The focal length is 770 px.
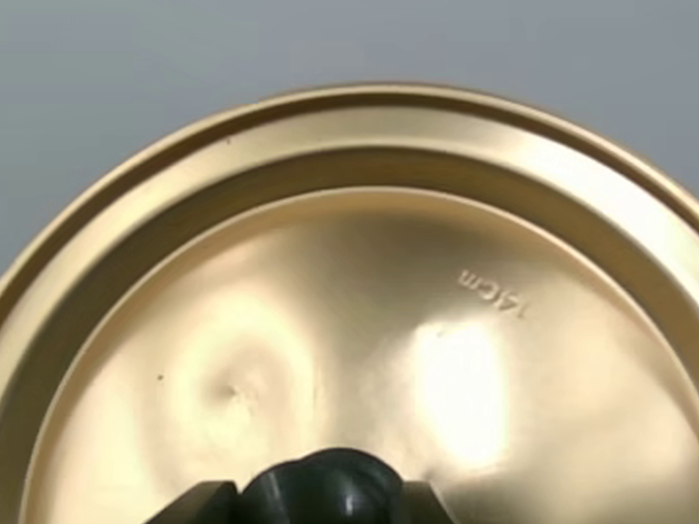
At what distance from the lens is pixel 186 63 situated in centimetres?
32.7

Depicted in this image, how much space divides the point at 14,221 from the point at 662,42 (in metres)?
0.295

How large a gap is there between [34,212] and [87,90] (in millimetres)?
62

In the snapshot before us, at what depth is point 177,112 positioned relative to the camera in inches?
13.10

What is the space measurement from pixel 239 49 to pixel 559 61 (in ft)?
0.443

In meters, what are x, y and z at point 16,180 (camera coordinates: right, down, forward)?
(-0.145, -0.035, 0.345)

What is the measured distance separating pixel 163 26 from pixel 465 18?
0.404 feet

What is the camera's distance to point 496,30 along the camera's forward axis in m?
0.323

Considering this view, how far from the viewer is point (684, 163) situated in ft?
1.134

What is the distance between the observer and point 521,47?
1.070 feet

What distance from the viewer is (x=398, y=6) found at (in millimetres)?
319

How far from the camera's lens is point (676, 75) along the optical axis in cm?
32.8

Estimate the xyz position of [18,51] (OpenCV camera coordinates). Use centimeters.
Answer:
(-13.4, -8.5, 32.4)

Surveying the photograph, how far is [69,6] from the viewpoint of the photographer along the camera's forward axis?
0.317 m
